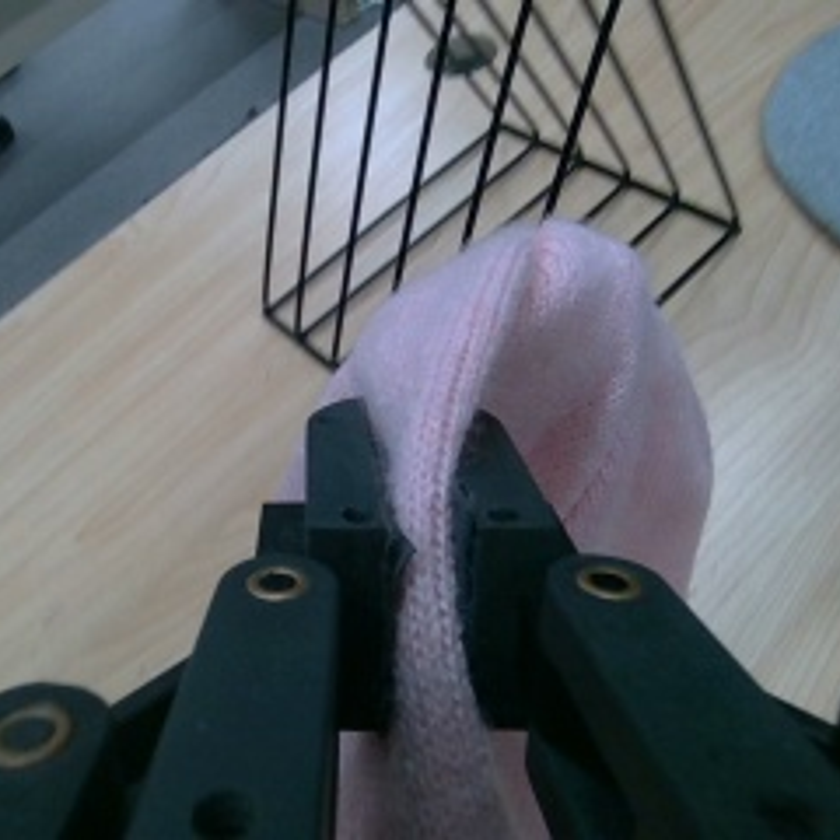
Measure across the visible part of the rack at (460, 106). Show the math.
Actual size ≈ 26.0 cm
Opposite edges: (274, 183), (726, 183)
Apparent size = 726 − 274 = 452 px
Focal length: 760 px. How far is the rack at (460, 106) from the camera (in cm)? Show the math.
Depth = focal length × actual size / apparent size = 760 × 26.0 / 452 = 43.7 cm
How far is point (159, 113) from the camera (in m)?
1.662
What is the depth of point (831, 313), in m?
0.335
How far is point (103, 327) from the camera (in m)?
0.456
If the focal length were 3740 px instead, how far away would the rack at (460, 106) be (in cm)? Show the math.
Depth = focal length × actual size / apparent size = 3740 × 26.0 / 452 = 215.1 cm
